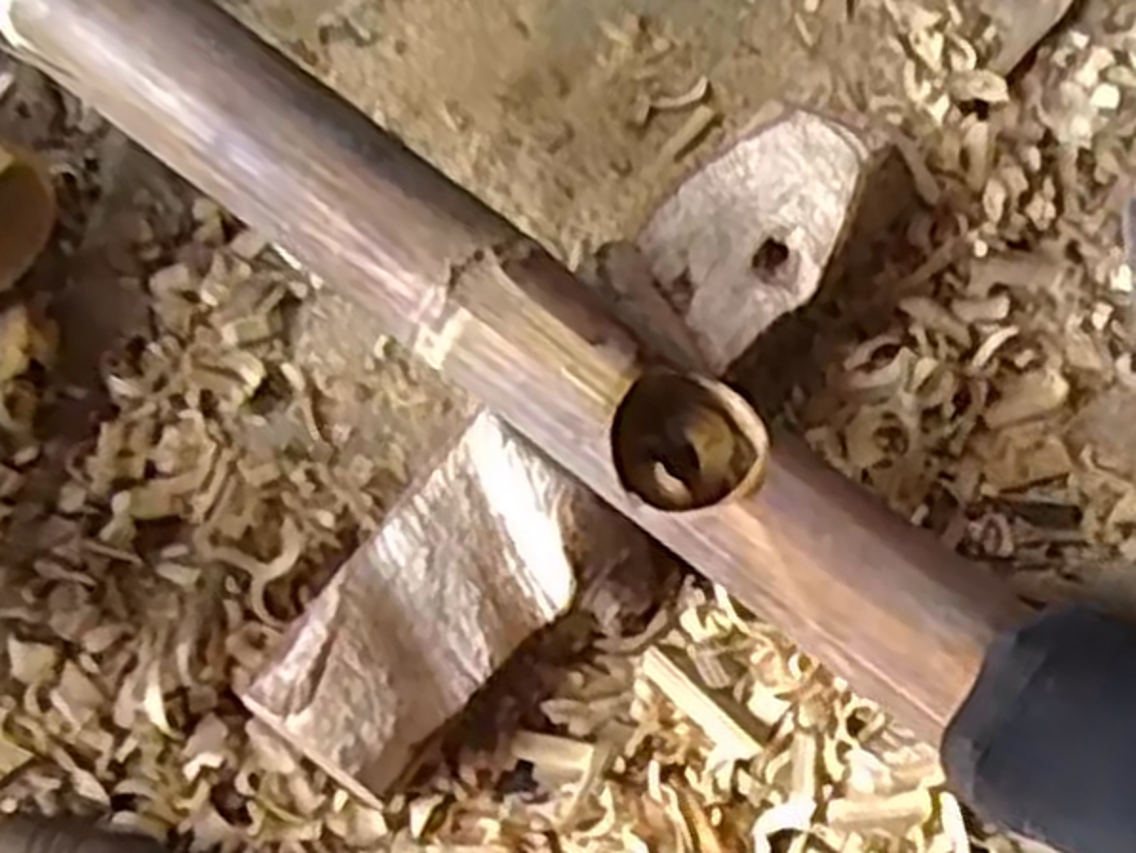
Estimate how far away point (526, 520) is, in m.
0.54
